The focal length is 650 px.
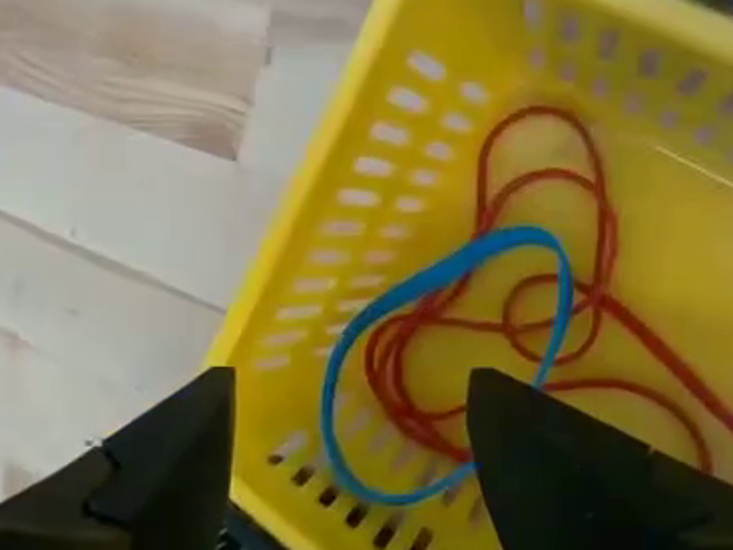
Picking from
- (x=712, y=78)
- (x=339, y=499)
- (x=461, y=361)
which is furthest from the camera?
(x=461, y=361)

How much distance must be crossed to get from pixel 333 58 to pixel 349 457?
0.102 metres

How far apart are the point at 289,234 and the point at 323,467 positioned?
0.190 feet

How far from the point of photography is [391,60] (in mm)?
113

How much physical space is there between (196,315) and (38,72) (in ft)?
0.330

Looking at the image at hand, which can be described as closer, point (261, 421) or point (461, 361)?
point (261, 421)

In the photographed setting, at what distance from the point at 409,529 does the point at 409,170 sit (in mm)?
78

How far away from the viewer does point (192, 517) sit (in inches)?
3.03

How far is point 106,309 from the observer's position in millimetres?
211

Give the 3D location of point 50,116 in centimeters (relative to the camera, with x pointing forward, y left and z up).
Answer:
(20.8, 10.7, 5.4)

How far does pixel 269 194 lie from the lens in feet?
0.602

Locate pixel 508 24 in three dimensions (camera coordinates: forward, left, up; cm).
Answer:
(12.5, -2.6, 4.7)

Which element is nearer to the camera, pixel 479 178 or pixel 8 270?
pixel 479 178

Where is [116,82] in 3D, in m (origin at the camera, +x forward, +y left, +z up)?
(0.198, 0.079, 0.061)

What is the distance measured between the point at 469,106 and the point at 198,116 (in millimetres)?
84

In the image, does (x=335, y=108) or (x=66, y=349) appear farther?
(x=66, y=349)

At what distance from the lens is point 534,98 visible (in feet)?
0.499

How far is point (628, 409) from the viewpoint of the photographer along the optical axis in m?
0.156

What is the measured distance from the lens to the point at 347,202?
0.422 ft

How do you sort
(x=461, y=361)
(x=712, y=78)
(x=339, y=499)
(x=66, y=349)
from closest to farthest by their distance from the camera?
(x=712, y=78) → (x=339, y=499) → (x=461, y=361) → (x=66, y=349)

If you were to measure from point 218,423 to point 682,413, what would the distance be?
0.362 ft

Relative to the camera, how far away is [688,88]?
11.3 centimetres

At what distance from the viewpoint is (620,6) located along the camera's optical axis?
9.6cm
